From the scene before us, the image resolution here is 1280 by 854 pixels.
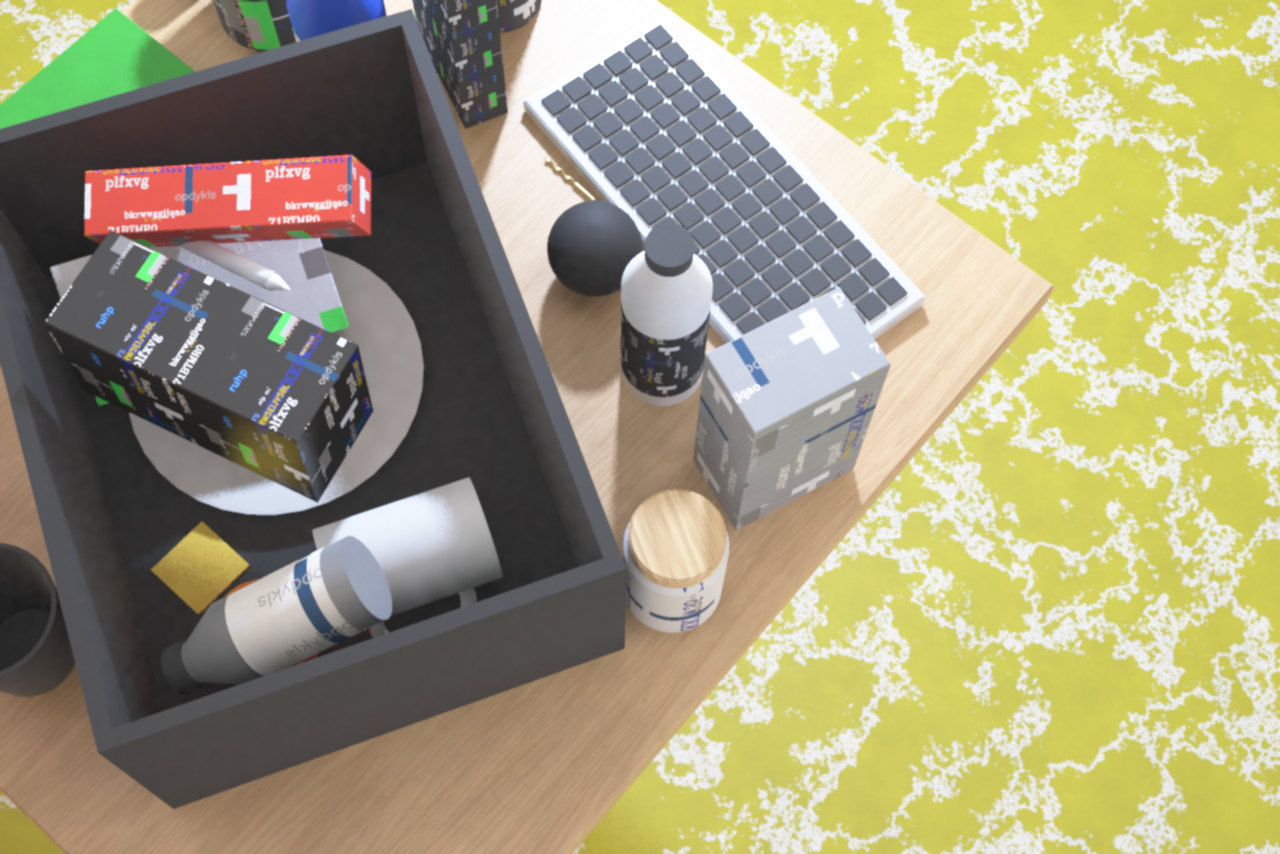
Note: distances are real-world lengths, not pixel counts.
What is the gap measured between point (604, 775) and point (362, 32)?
49.6 centimetres

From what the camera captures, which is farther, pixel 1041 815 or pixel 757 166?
pixel 1041 815

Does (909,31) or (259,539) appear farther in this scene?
(909,31)

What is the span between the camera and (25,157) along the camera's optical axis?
1080mm

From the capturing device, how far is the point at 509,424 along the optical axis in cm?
117.1

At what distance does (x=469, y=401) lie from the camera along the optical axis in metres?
1.178

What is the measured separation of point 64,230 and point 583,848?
3.150ft

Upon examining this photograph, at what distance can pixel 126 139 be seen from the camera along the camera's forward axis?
110.0cm

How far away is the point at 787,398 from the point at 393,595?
271 millimetres

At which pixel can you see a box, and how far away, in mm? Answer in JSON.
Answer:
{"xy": [213, 365], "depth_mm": 983}

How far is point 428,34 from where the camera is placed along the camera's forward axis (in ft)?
4.091

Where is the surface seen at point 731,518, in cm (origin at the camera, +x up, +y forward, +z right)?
(-6.1, 114.1, 6.1)

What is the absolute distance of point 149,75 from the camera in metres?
1.254

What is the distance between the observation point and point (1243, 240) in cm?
214.6

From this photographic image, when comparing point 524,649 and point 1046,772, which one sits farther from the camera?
point 1046,772

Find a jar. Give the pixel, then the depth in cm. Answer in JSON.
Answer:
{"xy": [675, 560], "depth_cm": 102.7}

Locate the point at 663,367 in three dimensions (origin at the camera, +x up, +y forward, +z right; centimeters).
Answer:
(3.9, 112.2, 1.5)

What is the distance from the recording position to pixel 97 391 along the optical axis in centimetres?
106.2

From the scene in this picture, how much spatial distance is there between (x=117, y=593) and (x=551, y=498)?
0.284 metres
